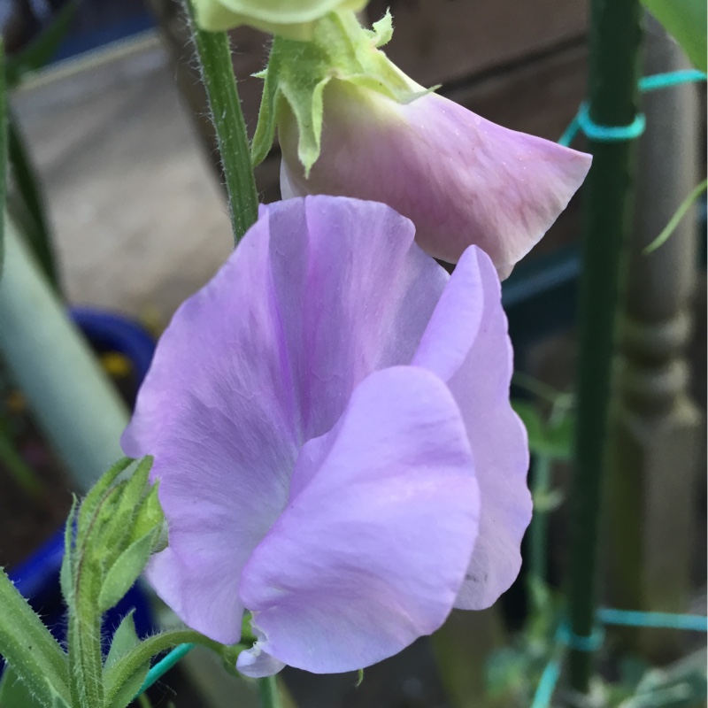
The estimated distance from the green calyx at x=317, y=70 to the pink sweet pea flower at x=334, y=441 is 38 mm.
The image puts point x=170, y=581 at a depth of 113 mm.
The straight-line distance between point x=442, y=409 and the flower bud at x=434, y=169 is 29 mm.
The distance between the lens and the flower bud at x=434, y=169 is 117 mm.
